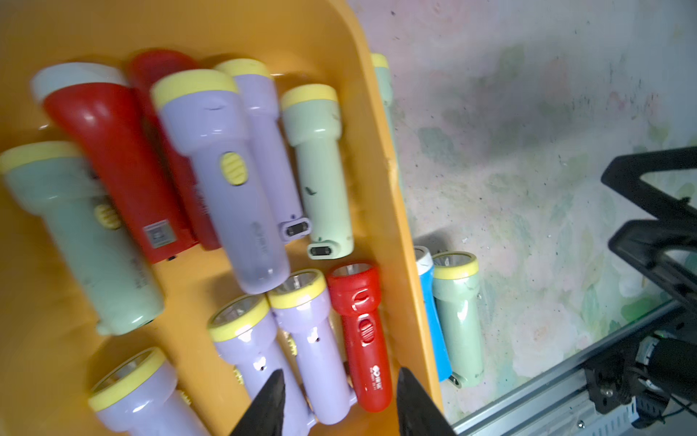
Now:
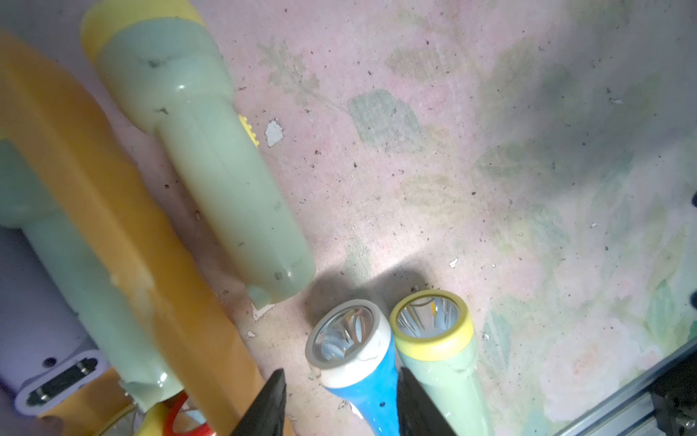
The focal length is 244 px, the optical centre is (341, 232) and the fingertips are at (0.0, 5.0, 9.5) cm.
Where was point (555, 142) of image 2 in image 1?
[528, 179]
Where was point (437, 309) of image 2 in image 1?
[455, 258]
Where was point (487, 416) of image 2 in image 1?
[480, 339]
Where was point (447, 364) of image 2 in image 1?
[463, 282]
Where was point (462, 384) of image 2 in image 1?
[470, 301]
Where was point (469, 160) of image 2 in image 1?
[480, 178]
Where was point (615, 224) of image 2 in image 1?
[562, 238]
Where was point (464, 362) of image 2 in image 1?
[472, 284]
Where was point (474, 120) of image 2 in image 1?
[485, 156]
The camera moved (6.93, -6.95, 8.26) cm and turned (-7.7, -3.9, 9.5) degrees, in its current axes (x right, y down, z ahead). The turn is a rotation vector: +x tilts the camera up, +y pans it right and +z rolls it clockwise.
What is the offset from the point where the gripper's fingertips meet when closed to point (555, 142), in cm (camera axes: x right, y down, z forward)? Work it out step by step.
In image 1: (528, 179)
Lens distortion: small
With the camera's turn undone = (528, 179) rotated by (7.7, 3.9, -9.5) degrees = (551, 104)
Parallax in y = 104 - 142 = -38 px
Pixels from centre = 104 - 232 = -128 px
Depth = (focal length * move down - pixels from centre * move ahead) / parallax = (244 * (-6.95) - (-128) * 8.26) / (-38) = (-1695.8 - (-1057.28)) / (-38) = -638.52 / (-38) = 16.8 cm
Right of the camera ~ 14.8 cm
Down from the camera ~ -5.9 cm
Offset = (right, down, depth) - fingertips = (14.8, -5.9, 16.8) - (0.0, 5.0, 9.5) = (14.8, -10.9, 7.3) cm
If I closed now, would that point be between the fingertips? no
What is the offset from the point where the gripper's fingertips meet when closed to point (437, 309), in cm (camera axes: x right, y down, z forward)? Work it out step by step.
In image 1: (455, 258)
Lens distortion: small
With the camera's turn undone = (455, 258) rotated by (7.7, 3.9, -9.5) degrees = (476, 204)
Parallax in y = 204 - 309 = -105 px
Pixels from centre = 204 - 232 = -28 px
Depth = (focal length * move down - pixels from centre * move ahead) / parallax = (244 * (-6.95) - (-28) * 8.26) / (-105) = (-1695.8 - (-231.28)) / (-105) = -1464.52 / (-105) = 13.9 cm
Right of the camera ~ 5.6 cm
Down from the camera ~ 4.1 cm
Offset = (right, down, depth) - fingertips = (5.6, 4.1, 13.9) - (0.0, 5.0, 9.5) = (5.6, -0.9, 4.4) cm
If I closed now, would that point be between the fingertips? no
